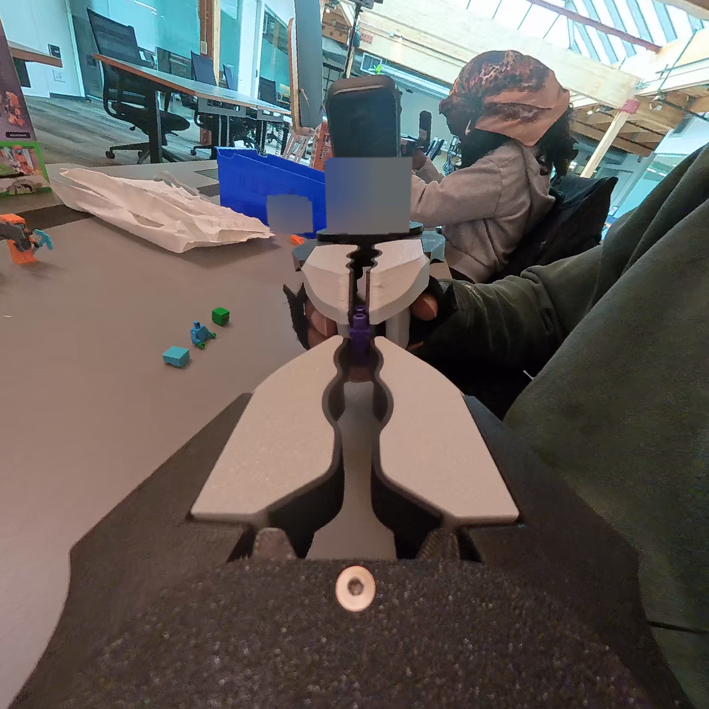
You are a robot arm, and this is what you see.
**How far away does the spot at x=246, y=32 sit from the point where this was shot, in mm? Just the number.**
5139

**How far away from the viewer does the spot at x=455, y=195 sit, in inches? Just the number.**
34.7

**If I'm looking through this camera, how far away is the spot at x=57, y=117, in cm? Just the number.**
375.9

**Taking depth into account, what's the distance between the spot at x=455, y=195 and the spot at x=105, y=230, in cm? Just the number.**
78.9

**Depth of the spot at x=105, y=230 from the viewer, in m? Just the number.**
0.433

